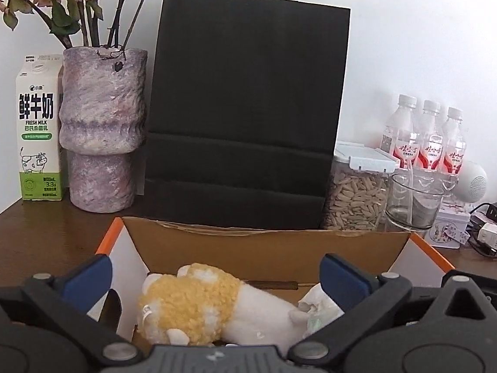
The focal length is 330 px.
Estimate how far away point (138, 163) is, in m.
0.501
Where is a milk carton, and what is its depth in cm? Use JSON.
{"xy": [38, 81], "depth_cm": 42.7}
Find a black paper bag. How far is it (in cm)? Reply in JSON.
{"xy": [246, 89], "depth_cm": 41.5}
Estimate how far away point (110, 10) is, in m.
0.466
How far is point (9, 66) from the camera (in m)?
0.510
